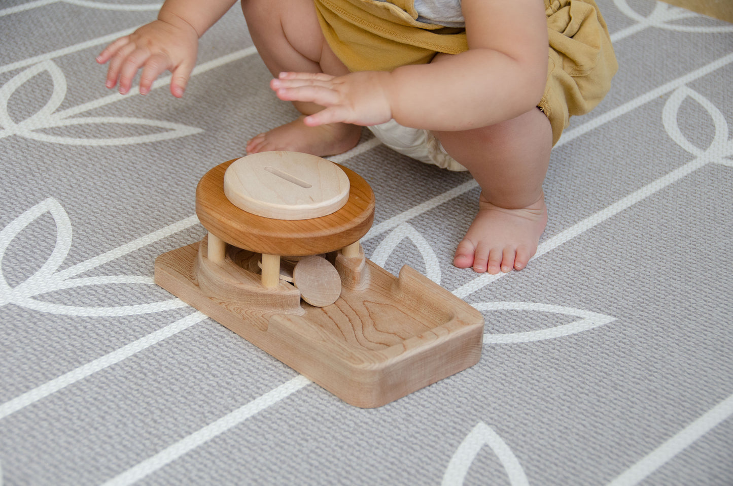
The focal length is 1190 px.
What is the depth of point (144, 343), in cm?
95.3
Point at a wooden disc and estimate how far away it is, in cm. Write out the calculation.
Position in the image: (286, 185)
Opposite edges: (224, 182), (347, 189)
Apparent size = √((347 - 224)² + (189 - 182)²) = 123 px
Actual size ≈ 9.9 cm
Distance = focal length × actual size / apparent size = 1190 × 9.9 / 123 = 95.8 cm
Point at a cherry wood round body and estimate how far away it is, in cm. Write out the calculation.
Position in the image: (283, 230)
Opposite edges: (197, 215), (370, 225)
Apparent size = √((370 - 197)² + (225 - 215)²) = 173 px
Actual size ≈ 13.6 cm
Distance = focal length × actual size / apparent size = 1190 × 13.6 / 173 = 93.5 cm
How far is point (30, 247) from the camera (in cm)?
103.3
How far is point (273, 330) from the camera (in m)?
0.935
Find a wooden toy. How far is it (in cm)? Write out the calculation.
Position in the image: (317, 280)
Opposite edges: (196, 196), (456, 372)
Apparent size = √((456 - 196)² + (372 - 196)²) = 314 px
Actual size ≈ 25.1 cm
Distance = focal length × actual size / apparent size = 1190 × 25.1 / 314 = 95.1 cm
